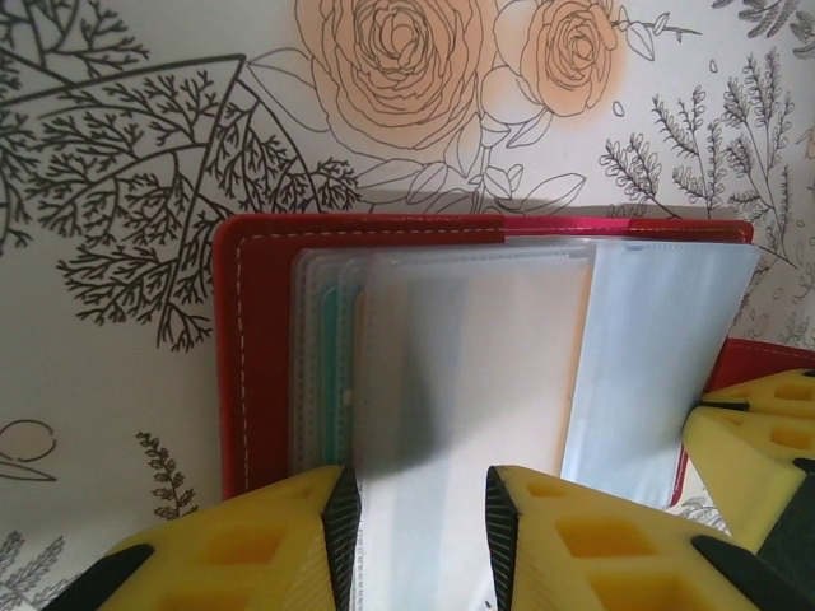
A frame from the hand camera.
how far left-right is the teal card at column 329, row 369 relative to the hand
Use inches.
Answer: left: 0.6 inches
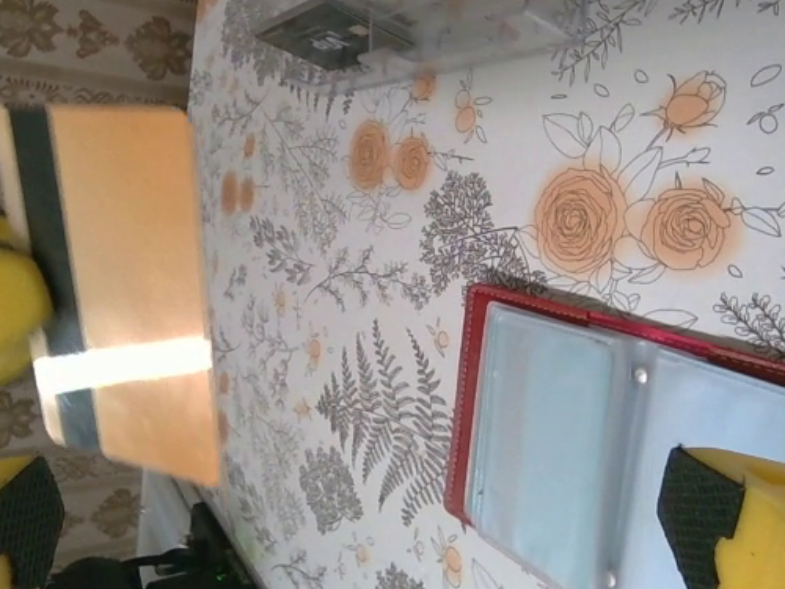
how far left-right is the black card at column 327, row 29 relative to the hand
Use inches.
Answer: left: 0.5 inches
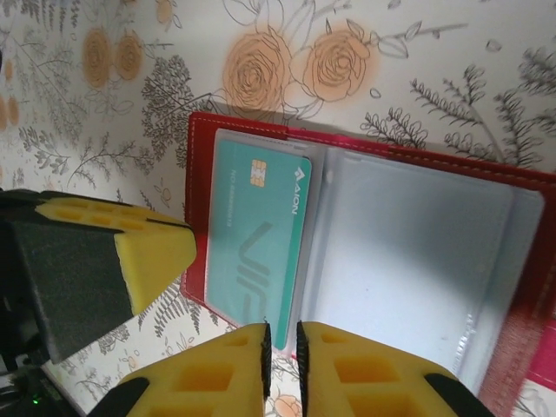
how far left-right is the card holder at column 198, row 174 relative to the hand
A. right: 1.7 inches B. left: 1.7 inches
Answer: B
